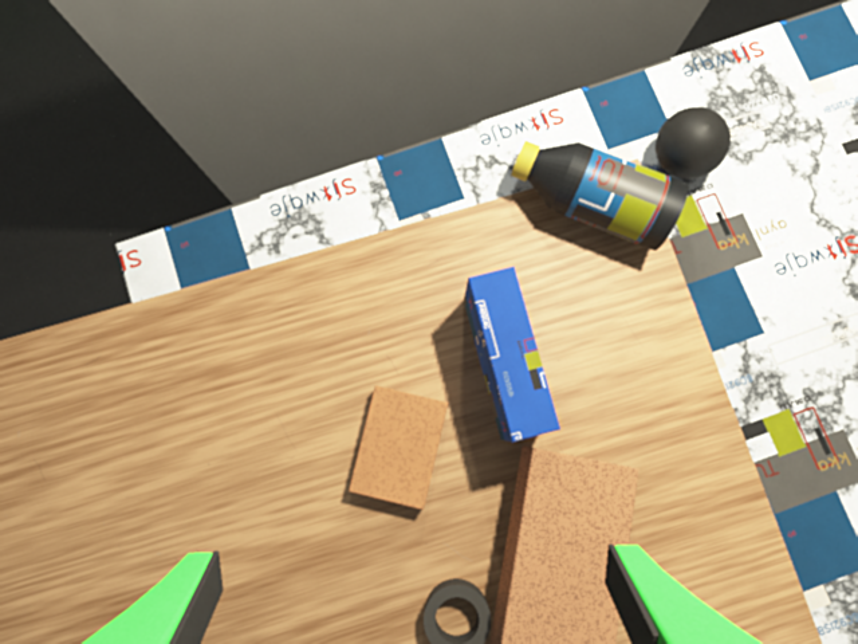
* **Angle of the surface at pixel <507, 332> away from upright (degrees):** 90°
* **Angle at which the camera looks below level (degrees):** 80°
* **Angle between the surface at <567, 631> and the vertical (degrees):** 90°
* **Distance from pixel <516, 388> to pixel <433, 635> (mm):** 193mm
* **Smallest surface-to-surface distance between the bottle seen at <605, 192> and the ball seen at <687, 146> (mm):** 11mm
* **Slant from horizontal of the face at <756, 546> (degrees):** 0°
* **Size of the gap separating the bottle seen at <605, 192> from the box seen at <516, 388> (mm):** 72mm
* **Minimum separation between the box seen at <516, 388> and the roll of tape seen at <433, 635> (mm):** 109mm
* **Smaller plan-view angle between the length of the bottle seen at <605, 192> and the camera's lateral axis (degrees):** 23°
